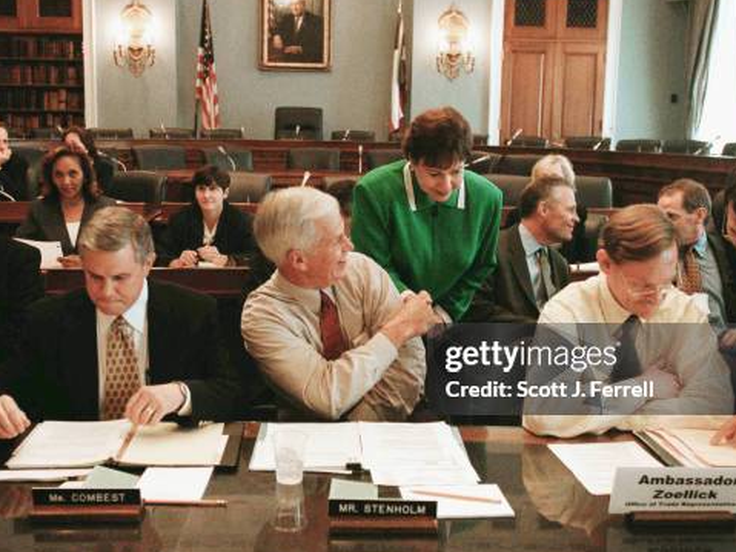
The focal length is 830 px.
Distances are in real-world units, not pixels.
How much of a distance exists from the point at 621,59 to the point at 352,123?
394cm

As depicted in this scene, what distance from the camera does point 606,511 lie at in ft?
4.72

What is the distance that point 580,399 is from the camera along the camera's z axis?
1846 millimetres

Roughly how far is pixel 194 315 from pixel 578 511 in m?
1.05

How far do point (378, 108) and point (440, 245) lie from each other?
31.4ft

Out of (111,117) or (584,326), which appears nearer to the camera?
(584,326)

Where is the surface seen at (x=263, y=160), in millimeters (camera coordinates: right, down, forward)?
(-1252, -1380, 9847)

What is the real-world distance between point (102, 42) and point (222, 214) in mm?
7382

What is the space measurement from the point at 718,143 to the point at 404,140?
9.46 meters

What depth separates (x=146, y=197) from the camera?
5730 mm

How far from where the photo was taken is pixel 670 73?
39.3ft

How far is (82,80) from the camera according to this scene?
11.2 meters

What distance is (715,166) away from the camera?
6699mm

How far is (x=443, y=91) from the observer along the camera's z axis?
1140cm

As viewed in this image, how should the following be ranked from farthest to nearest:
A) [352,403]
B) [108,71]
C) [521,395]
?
[108,71] → [521,395] → [352,403]

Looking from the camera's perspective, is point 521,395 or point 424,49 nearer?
point 521,395

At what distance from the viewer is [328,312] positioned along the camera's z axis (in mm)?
2122

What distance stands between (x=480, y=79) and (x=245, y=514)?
419 inches

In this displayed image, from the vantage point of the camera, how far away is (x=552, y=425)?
1.79 meters

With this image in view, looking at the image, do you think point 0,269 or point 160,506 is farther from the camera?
point 0,269

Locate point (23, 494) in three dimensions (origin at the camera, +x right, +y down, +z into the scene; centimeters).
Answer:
(-61, 39, 145)

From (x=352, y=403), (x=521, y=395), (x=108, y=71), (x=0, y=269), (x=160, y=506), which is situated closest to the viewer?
(x=160, y=506)

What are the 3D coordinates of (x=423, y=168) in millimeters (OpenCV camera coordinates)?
(172, -335, 2573)
